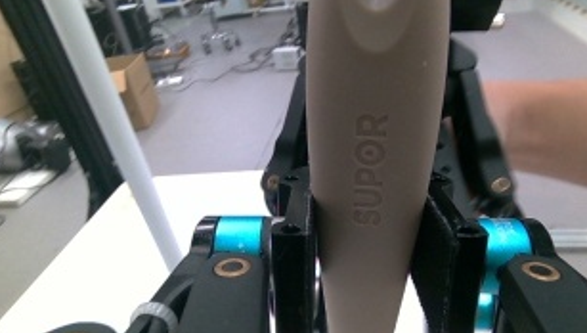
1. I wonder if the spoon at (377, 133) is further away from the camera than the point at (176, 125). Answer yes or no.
no
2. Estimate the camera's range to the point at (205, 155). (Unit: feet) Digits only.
7.1
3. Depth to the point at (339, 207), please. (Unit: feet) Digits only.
0.3
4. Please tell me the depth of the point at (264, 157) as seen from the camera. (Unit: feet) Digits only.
6.7
